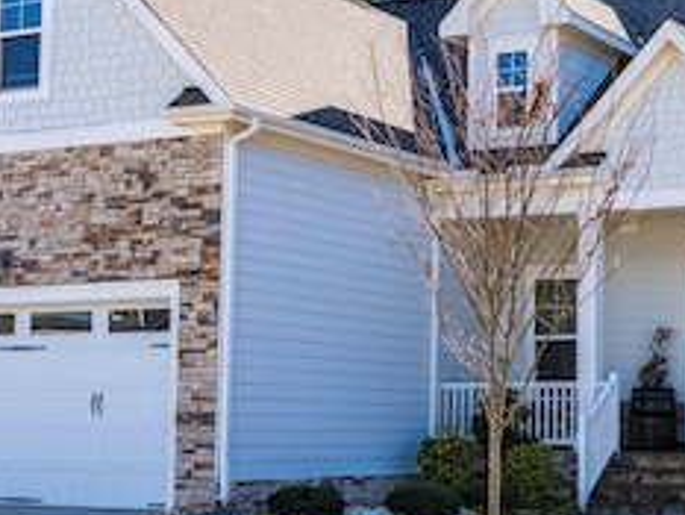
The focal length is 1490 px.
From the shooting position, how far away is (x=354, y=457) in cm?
1704

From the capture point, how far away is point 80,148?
55.3 feet

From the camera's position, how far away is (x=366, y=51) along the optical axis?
20.1 metres

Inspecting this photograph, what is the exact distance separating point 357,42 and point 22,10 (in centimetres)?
460

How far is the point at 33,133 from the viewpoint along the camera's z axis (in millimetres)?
17231

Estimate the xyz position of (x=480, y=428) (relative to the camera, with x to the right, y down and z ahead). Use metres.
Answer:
(1.66, 2.05, 17.75)

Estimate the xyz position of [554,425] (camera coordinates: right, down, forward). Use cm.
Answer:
(251, 199, 1745)

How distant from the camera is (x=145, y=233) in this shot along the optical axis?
16.2 meters

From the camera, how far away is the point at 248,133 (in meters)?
15.6

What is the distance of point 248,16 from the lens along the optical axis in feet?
59.5

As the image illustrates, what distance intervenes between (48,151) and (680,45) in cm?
723

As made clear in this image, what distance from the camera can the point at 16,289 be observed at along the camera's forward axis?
672 inches

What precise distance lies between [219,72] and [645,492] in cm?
658

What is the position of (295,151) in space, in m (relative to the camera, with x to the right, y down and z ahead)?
(-0.50, -1.16, 16.51)

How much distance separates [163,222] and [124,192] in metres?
0.66

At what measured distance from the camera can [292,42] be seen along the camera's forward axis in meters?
18.4

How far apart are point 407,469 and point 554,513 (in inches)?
93.7

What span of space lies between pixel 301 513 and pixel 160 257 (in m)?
3.15
